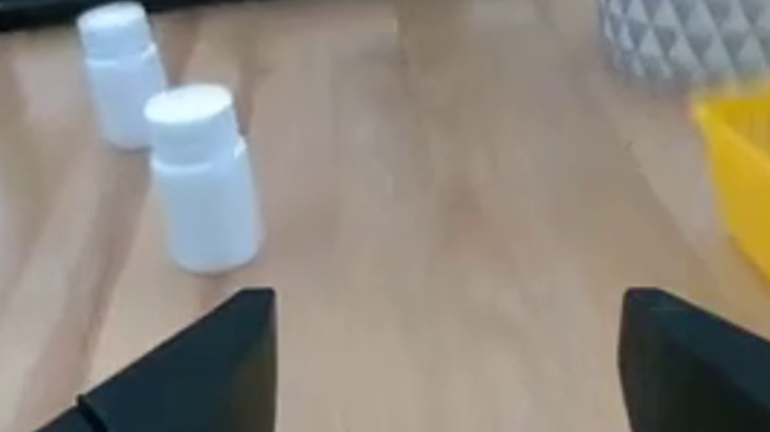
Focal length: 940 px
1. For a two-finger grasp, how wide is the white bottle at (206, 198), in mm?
The width of the white bottle at (206, 198) is 40 mm.
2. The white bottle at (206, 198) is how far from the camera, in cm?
The white bottle at (206, 198) appears at a camera distance of 38 cm.
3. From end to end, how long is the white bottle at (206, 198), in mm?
At full length, the white bottle at (206, 198) measures close to 78 mm.
